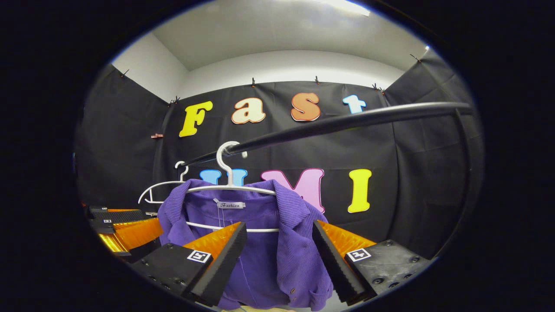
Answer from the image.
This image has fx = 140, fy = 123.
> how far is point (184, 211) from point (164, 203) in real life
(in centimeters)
4.8 cm.
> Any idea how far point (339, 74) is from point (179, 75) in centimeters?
231.7 cm.
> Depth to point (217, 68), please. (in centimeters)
147.4 cm.
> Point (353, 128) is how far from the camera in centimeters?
12.7 cm.
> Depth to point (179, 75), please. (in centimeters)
132.8 cm.
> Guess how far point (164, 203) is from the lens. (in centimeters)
19.1 cm.
